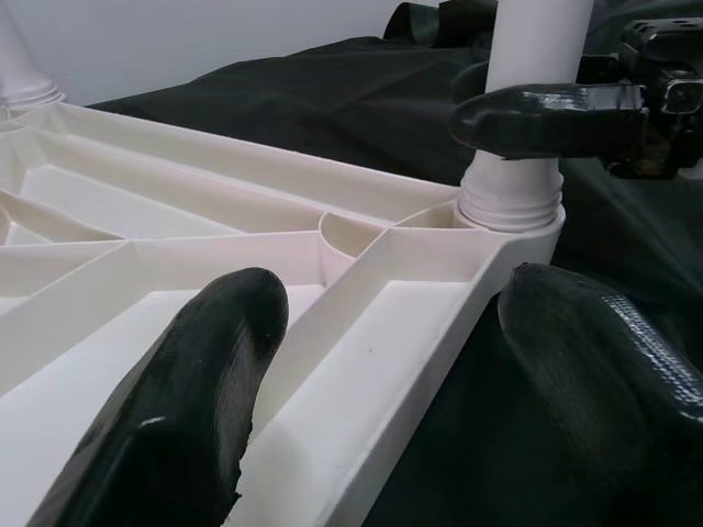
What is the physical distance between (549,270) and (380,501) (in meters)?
0.093

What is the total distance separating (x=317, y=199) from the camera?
255 millimetres

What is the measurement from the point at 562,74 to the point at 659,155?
50mm

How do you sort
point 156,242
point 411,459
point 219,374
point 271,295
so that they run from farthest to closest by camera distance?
point 156,242 > point 411,459 > point 271,295 > point 219,374

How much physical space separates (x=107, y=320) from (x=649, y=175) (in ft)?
0.779

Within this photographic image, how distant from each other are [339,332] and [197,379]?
12.0 cm

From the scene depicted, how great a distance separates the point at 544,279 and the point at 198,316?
6.3 centimetres

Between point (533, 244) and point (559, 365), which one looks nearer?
point (559, 365)

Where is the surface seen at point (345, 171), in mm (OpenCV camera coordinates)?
(-6, -50, 245)

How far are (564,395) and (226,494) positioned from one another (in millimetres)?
57

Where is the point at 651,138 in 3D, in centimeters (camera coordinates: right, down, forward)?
(11.6, -4.9, 17.4)

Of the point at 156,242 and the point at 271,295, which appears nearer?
the point at 271,295

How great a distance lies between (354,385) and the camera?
159mm

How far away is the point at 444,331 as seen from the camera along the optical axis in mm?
163

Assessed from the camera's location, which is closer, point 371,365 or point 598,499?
point 598,499

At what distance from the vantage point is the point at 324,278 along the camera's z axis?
0.702 feet

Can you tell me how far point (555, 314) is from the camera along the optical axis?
0.079 m

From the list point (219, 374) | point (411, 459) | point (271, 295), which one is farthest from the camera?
point (411, 459)

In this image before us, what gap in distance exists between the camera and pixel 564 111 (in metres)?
0.170

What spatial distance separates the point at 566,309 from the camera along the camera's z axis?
0.077 m

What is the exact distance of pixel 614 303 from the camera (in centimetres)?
7.2

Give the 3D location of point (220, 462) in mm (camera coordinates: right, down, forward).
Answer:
(-19, 28, 63)

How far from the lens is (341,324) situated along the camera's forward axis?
0.594ft
